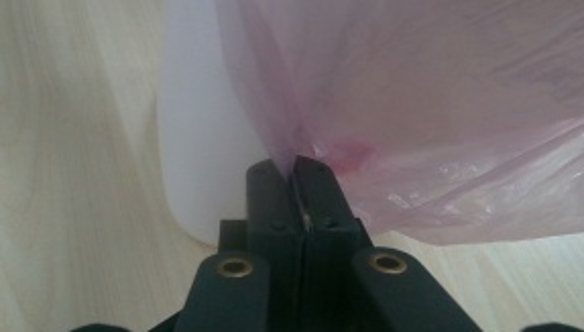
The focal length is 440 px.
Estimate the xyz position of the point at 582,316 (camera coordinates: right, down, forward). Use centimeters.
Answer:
(14.1, 7.3, 23.2)

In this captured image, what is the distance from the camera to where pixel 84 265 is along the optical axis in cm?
15.9

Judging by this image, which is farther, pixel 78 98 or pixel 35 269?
pixel 78 98

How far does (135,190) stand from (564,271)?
8.57 inches

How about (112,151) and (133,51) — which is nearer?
(112,151)

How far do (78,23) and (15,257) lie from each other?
121 millimetres

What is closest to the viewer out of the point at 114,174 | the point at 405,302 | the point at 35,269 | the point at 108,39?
the point at 405,302

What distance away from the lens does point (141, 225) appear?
0.174m

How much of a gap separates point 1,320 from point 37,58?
0.385 feet

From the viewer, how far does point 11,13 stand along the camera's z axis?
0.199 metres

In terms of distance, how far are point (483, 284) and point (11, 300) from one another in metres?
0.202

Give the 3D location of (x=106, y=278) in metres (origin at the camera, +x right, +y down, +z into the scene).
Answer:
(-0.069, 0.042, 0.160)

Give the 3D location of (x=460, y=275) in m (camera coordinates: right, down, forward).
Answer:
(0.079, 0.052, 0.218)

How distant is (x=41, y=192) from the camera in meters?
0.165

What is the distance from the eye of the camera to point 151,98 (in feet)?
0.670

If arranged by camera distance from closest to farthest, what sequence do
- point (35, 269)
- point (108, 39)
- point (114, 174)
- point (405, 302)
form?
point (405, 302) → point (35, 269) → point (114, 174) → point (108, 39)

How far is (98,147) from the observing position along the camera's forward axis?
183 mm

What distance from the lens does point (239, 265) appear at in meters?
0.070

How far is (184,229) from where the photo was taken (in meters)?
0.177

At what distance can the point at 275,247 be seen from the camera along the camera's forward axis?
7.6 centimetres

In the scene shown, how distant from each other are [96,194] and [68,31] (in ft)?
0.295

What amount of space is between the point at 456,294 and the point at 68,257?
0.169 metres

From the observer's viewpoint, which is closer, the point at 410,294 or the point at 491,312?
the point at 410,294
